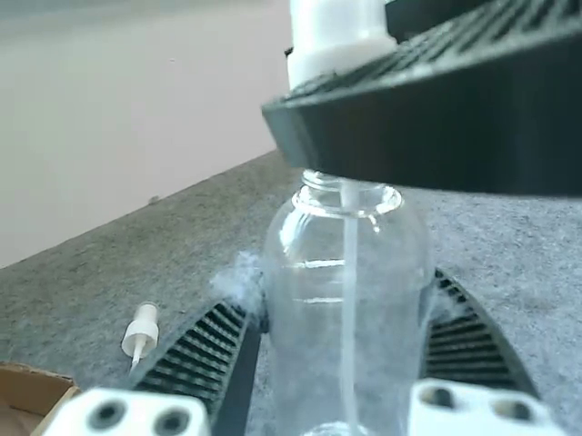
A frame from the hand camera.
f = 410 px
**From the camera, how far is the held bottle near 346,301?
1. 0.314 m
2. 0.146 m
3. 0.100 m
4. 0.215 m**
3

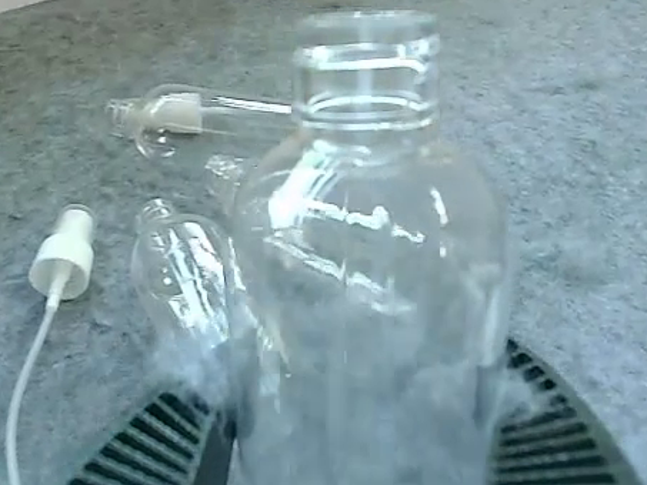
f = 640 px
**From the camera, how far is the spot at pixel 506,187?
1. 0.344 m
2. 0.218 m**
1

